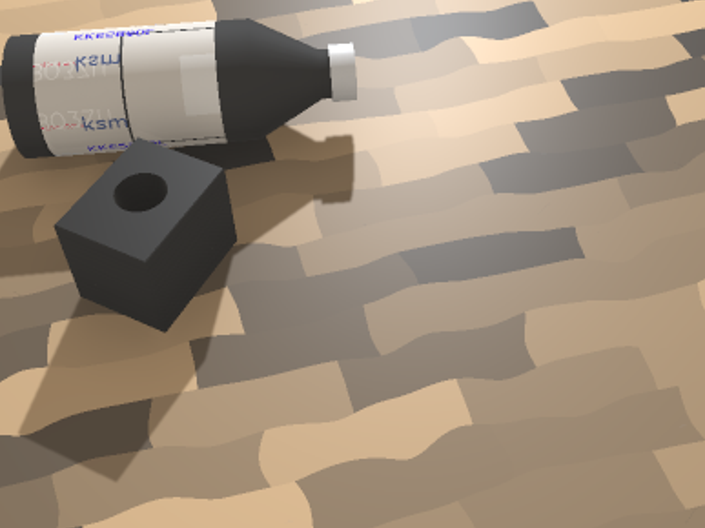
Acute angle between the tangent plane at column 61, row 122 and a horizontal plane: 76 deg
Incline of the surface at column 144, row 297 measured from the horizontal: 90 deg
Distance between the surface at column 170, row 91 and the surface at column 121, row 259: 102 mm
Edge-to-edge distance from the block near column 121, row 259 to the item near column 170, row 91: 25 mm
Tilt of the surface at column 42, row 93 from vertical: 42 deg
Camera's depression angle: 51 deg
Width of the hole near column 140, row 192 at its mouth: 24 mm
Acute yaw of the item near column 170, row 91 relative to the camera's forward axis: 87 deg
